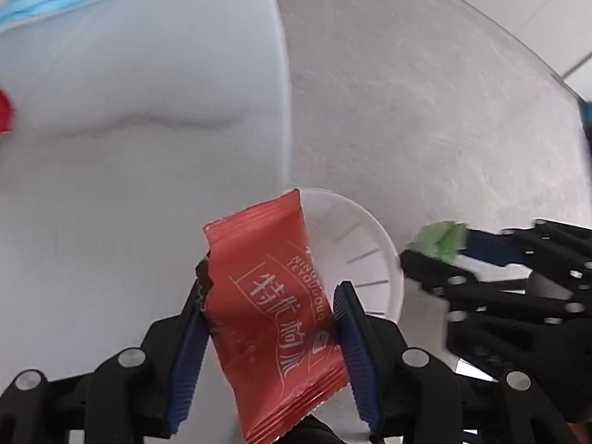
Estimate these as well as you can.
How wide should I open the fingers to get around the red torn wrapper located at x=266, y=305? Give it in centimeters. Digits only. 3.6
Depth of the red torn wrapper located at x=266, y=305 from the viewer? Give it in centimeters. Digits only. 10.0
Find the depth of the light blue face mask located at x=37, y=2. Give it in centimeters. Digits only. 19.5
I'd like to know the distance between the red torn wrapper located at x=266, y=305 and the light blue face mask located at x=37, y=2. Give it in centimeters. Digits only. 27.5
